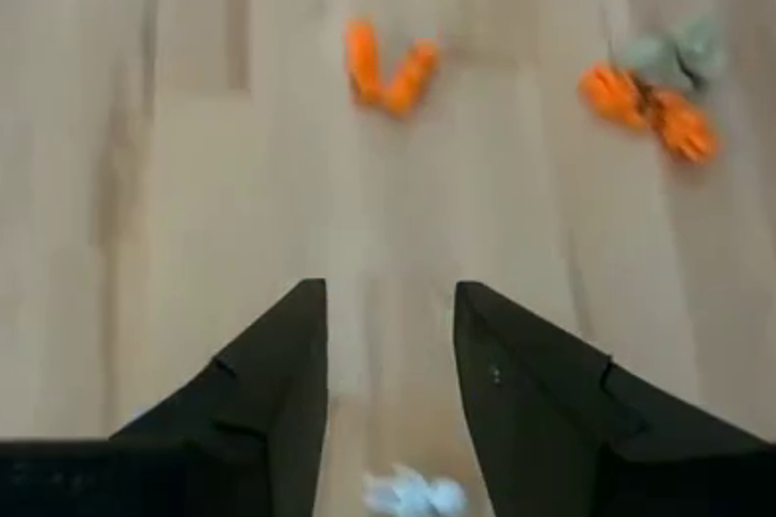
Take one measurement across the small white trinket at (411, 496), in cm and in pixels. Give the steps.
Physical span ~ 3.7 cm
Edge pixels: (364, 496), (465, 496)
Span in pixels = 465 - 364 = 101 px
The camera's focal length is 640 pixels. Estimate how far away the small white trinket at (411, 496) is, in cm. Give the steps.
Distance = focal length * physical span / span in pixels = 640 * 3.7 / 101 = 23.4 cm
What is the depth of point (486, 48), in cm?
29.1
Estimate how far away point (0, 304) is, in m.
0.26
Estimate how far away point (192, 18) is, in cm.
29.3
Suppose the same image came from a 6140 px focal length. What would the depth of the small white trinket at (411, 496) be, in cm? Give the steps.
Distance = focal length * physical span / span in pixels = 6140 * 3.7 / 101 = 224.9 cm
